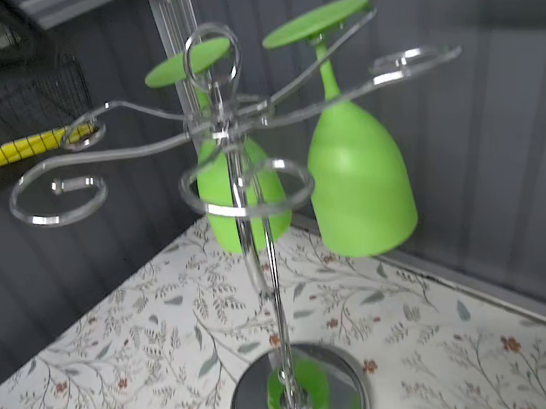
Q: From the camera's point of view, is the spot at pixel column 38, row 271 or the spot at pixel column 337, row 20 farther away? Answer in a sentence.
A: Between the spot at pixel column 337, row 20 and the spot at pixel column 38, row 271, the one lying at greater depth is the spot at pixel column 38, row 271.
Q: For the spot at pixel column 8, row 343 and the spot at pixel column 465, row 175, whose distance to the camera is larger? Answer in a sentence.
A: As for the spot at pixel column 8, row 343 and the spot at pixel column 465, row 175, the farther away is the spot at pixel column 8, row 343.
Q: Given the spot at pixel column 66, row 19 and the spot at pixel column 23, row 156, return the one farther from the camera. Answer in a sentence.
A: Of the spot at pixel column 66, row 19 and the spot at pixel column 23, row 156, the more distant from the viewpoint is the spot at pixel column 66, row 19.
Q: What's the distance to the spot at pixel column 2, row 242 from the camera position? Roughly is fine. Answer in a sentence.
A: From the lens, the spot at pixel column 2, row 242 is about 55 centimetres away.
